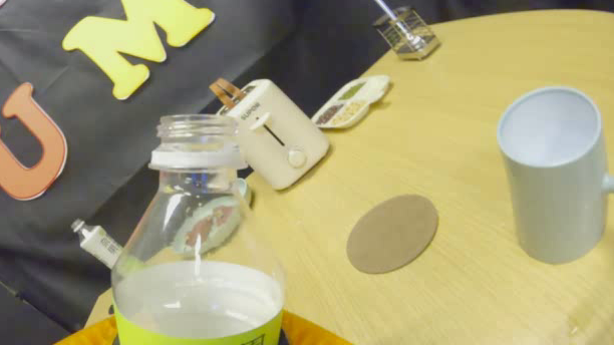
quick q: the uncapped bottle @ (199, 298) under 17 centimetres from the cam?
Yes.

From the camera, how far is the spot at pixel (254, 313)? (Unit: centimeters) Roughly is fine. Write numbers in words.
Nine centimetres.

Seen from the camera, which is farther off, the spot at pixel (336, 143) or the spot at pixel (287, 322)?
The spot at pixel (336, 143).

